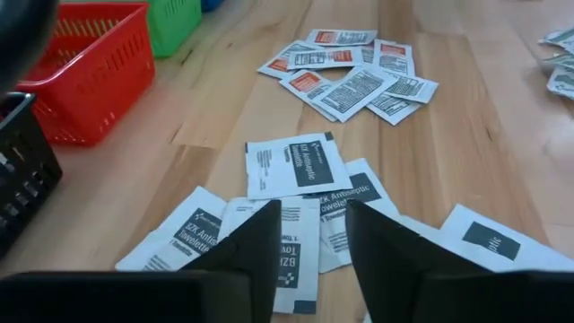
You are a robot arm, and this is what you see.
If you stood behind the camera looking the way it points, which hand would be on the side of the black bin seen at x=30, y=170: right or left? left
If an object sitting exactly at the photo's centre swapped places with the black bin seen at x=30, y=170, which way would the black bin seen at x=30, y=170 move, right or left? right
